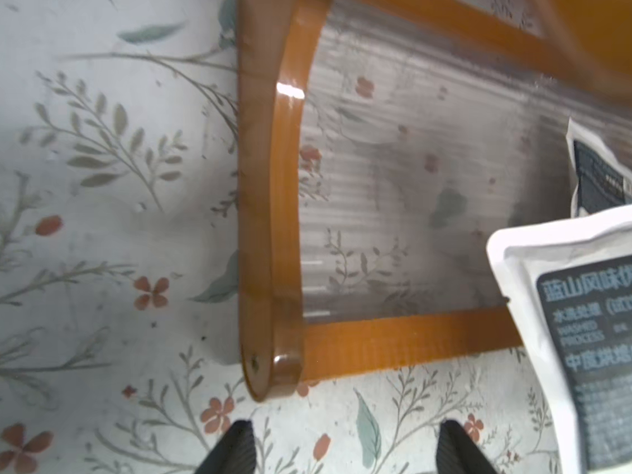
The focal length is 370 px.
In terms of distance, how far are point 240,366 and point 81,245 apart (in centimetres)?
7.0

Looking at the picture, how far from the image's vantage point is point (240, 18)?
0.555 feet

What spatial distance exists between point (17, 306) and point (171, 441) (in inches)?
2.58

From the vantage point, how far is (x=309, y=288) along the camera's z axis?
0.558 feet

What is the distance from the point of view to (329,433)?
0.17 m

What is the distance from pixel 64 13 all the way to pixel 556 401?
8.29 inches

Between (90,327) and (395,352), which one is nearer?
(90,327)

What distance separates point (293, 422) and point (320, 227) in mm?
79

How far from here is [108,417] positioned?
0.13 meters

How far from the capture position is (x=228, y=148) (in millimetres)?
163

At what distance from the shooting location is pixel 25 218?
131mm

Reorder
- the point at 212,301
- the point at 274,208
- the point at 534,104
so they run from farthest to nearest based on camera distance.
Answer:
the point at 534,104 → the point at 212,301 → the point at 274,208

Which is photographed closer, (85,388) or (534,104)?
(85,388)

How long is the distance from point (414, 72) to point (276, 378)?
180 mm

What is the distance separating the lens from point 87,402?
131mm

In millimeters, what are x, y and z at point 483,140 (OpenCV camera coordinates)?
(110, -59, 236)

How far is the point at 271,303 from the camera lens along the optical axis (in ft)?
0.39

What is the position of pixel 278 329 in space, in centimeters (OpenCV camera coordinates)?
(-1.1, 2.7, 11.9)

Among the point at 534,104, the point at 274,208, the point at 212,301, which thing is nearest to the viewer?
the point at 274,208

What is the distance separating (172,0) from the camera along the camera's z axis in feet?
0.53

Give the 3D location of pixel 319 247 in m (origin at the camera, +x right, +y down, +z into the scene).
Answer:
(0.002, 0.004, 0.176)

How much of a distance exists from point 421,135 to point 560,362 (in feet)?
0.45
